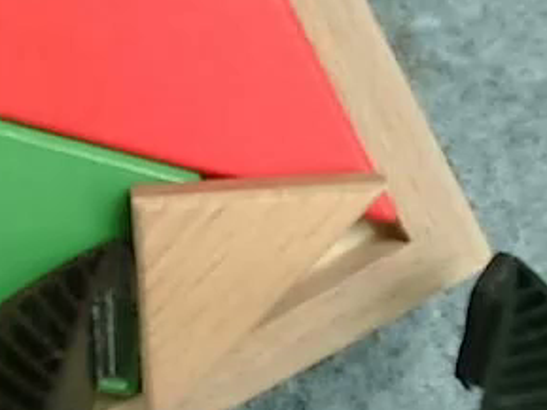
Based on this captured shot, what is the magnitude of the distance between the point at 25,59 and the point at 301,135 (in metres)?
0.040

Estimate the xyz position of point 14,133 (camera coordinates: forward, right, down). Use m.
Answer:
(0.114, -0.036, -0.010)

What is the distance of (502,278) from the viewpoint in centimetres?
11.6

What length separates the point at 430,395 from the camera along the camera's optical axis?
0.147 meters

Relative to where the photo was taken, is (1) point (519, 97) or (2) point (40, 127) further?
(1) point (519, 97)

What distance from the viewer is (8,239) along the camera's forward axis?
0.118 meters

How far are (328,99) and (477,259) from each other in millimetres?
34

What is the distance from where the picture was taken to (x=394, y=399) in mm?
146

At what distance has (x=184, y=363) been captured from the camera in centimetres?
12.5

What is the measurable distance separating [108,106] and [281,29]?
26mm

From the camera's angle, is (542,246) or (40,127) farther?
(542,246)

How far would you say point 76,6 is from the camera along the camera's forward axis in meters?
0.111

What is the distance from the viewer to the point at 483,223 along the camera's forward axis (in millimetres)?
141

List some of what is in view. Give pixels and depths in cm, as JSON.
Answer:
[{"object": "green square", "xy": [10, 227], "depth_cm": 11.8}, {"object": "wooden triangle", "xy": [228, 256], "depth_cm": 11.9}]

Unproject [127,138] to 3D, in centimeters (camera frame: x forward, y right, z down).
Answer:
(11.7, -2.0, -0.9)

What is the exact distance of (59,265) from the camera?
0.377 ft
